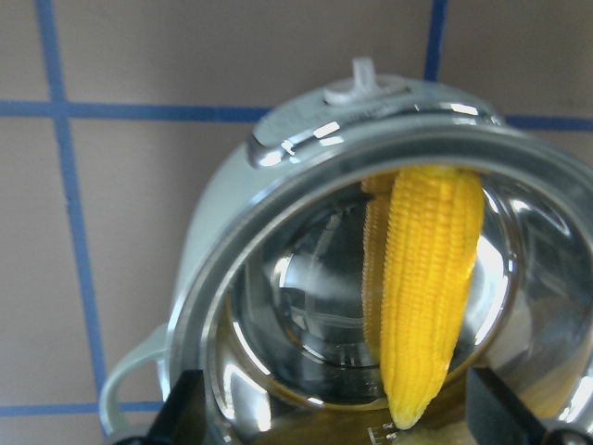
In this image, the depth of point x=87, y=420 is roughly 34.8 cm.
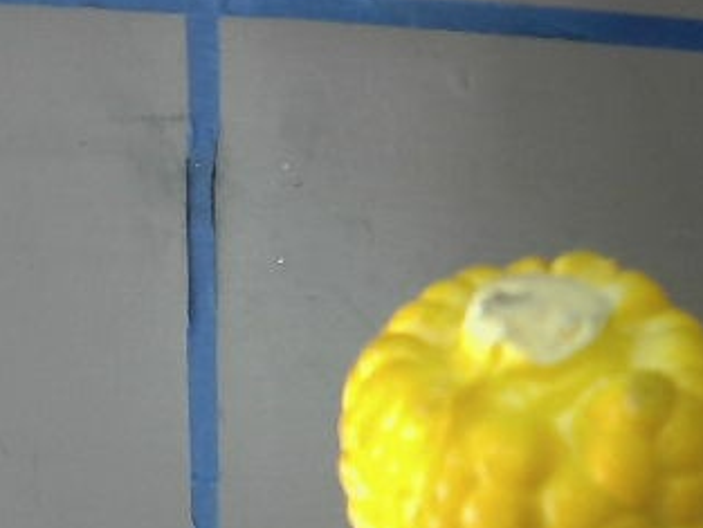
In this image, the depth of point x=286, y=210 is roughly 35.4 cm.
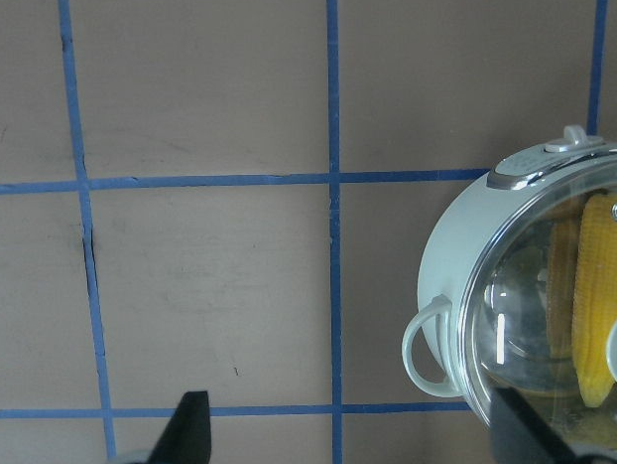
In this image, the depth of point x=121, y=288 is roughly 45.9 cm.
